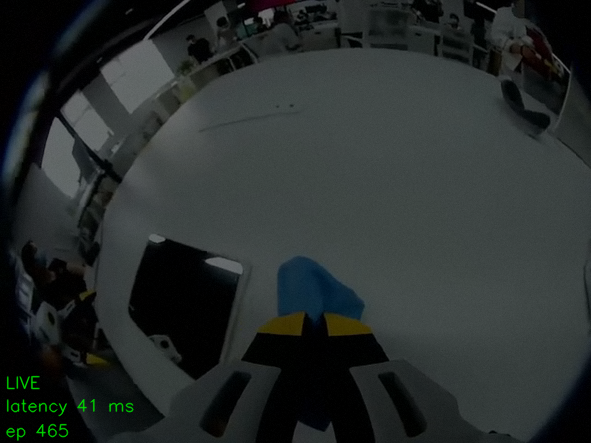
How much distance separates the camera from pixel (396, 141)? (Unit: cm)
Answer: I'd estimate 23.9 centimeters.
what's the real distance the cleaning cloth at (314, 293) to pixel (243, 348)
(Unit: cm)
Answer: 11.6 centimeters
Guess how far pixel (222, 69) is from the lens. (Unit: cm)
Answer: About 289.6 centimeters.
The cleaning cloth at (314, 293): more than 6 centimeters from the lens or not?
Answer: yes
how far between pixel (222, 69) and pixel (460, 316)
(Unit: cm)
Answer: I get 482.6 centimeters.
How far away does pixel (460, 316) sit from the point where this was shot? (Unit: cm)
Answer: Its depth is about 12.7 centimeters.
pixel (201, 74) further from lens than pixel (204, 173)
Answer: yes
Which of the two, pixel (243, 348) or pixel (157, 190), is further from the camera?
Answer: Pixel (157, 190) is more distant.
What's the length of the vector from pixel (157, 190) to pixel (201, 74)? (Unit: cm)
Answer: roughly 398.6 centimeters
